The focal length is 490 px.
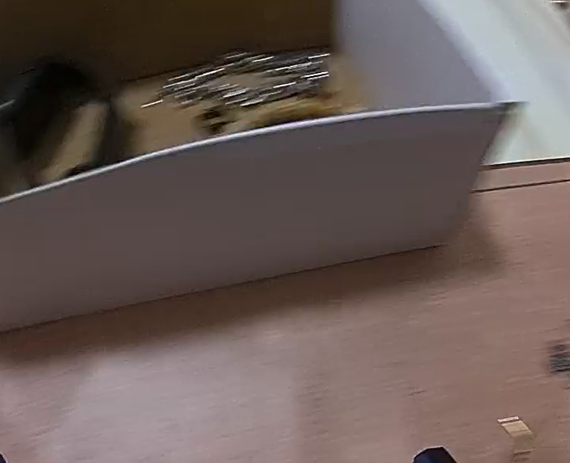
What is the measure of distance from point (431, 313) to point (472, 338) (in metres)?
0.016

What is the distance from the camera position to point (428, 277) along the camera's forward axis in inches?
6.35

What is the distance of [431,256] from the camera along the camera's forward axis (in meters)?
0.166

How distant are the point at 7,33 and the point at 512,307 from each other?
22.0cm

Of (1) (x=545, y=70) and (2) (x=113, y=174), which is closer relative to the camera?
(2) (x=113, y=174)

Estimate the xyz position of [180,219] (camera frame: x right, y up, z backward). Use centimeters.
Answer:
(-2.6, 0.3, -11.9)

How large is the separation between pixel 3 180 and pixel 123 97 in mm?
64

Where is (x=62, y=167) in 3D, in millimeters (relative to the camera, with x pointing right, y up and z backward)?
(-90, 29, -183)

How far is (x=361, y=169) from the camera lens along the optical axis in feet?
0.392

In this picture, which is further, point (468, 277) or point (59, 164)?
point (59, 164)

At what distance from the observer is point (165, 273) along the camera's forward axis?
0.140m

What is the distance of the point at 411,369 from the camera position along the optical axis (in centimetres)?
14.5

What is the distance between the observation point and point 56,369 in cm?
14.1

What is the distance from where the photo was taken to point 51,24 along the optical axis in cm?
17.1

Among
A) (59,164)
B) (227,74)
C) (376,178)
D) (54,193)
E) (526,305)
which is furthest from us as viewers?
(227,74)

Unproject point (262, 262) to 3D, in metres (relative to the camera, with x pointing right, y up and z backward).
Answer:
(-0.007, -0.010, -0.149)

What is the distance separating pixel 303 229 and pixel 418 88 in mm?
65

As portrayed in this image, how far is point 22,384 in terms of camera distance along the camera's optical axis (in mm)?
138

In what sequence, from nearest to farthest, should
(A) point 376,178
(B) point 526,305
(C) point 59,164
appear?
1. (A) point 376,178
2. (B) point 526,305
3. (C) point 59,164

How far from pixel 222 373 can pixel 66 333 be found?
0.055 metres

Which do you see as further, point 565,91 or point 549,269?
point 565,91

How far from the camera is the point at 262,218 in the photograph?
0.418 feet

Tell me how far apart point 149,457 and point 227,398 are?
1.18 inches
